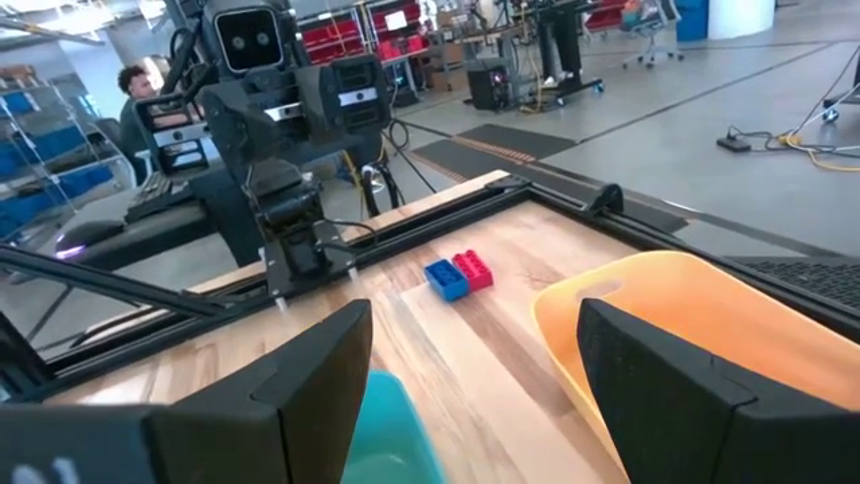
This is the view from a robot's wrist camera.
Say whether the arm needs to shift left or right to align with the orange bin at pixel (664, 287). right
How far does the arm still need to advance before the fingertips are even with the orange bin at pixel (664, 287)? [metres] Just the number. 0.237
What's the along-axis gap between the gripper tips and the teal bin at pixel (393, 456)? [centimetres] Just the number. 16.0
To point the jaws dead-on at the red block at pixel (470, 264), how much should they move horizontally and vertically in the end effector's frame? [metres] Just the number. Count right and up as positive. 0.032, -0.160
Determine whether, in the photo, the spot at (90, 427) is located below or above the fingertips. below
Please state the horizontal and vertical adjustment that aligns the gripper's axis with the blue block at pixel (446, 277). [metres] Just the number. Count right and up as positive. 0.002, -0.171
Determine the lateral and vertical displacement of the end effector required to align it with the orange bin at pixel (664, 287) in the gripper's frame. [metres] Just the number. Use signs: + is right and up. 0.184, -0.110
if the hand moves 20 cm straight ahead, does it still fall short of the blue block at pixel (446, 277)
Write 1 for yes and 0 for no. 1
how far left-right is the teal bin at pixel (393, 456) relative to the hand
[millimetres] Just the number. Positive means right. -44
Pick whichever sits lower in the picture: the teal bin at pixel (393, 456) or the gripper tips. the teal bin at pixel (393, 456)
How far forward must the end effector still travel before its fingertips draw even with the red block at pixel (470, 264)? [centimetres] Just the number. 40.2
